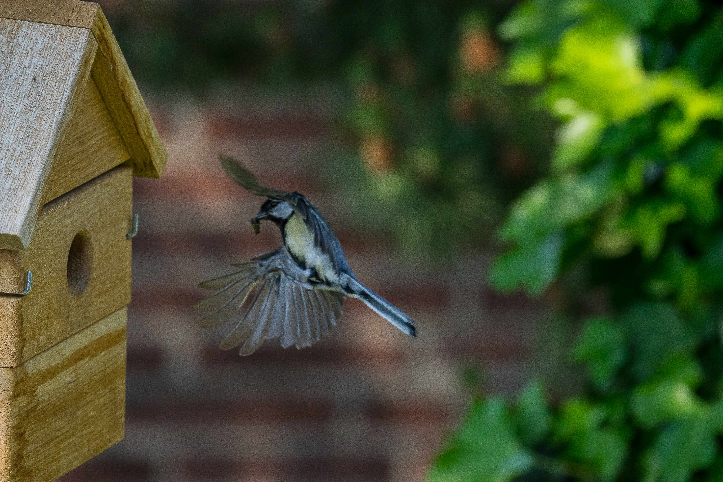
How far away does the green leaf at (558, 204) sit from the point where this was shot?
89.7cm
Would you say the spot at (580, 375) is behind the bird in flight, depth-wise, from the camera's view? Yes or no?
Yes
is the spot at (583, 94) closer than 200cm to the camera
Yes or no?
Yes
